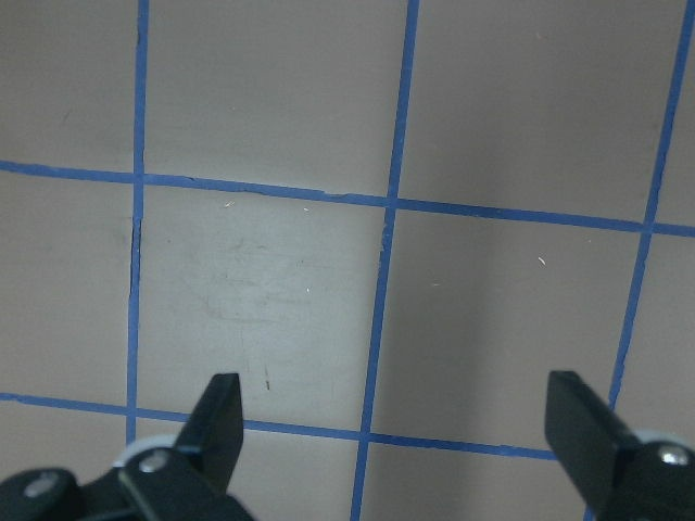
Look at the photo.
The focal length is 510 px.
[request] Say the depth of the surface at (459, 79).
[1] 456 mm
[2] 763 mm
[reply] 1
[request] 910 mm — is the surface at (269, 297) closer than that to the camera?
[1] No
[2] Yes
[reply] 2
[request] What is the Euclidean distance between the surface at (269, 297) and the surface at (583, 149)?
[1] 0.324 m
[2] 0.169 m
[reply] 1
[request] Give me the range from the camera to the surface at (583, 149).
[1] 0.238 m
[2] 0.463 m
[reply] 2
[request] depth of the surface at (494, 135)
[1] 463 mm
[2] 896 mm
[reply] 1
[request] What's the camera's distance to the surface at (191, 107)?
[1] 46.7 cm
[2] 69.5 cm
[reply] 1
